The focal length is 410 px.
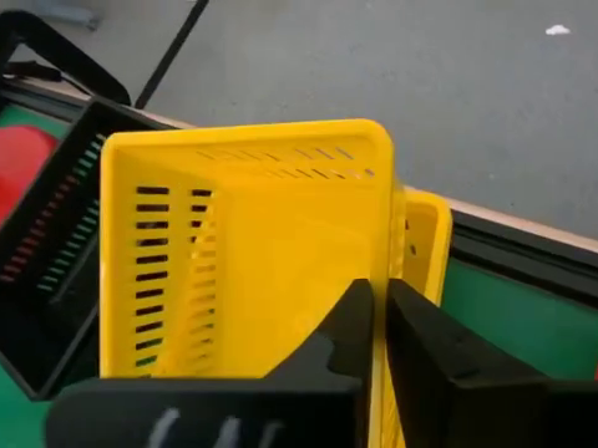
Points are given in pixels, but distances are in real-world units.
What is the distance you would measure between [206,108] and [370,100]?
0.649 m

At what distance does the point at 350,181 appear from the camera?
137 millimetres

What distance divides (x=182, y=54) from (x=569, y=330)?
1832mm

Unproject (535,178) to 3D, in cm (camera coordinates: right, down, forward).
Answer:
(61.1, -11.8, 98.8)

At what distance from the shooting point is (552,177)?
0.971 m

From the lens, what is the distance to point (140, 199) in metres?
0.141

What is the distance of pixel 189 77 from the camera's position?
165.6 cm

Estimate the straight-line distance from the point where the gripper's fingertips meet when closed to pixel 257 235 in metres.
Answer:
0.064

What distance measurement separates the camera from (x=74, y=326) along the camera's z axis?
0.276 metres

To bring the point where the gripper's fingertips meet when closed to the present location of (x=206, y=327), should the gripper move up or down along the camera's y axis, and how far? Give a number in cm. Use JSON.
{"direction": "down", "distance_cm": 2.2}

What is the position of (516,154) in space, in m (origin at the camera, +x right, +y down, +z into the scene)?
(0.580, -0.185, 1.025)

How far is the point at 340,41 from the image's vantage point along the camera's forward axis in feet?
4.562

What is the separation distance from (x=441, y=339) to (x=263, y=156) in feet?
0.259

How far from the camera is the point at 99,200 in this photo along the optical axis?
292 mm

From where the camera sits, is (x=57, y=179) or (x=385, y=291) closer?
(x=385, y=291)

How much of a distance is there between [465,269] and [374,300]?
0.383 ft

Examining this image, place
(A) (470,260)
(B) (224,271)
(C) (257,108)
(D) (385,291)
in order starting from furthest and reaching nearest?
1. (C) (257,108)
2. (A) (470,260)
3. (B) (224,271)
4. (D) (385,291)

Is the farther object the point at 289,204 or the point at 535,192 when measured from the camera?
the point at 535,192

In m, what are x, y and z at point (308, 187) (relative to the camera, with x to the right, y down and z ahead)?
(0.004, -0.013, 0.148)

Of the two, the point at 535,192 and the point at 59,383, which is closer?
the point at 59,383

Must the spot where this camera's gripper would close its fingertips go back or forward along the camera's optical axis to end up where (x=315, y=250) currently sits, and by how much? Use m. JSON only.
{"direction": "forward", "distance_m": 0.041}

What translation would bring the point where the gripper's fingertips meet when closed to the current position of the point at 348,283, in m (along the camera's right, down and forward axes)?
(-0.003, 0.002, 0.036)

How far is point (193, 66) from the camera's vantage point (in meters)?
1.670

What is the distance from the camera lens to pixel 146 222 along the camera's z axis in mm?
143

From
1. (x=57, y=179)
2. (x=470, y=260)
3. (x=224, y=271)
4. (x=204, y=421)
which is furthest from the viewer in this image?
(x=57, y=179)

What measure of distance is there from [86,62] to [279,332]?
466 mm

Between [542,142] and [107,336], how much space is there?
3.763 ft
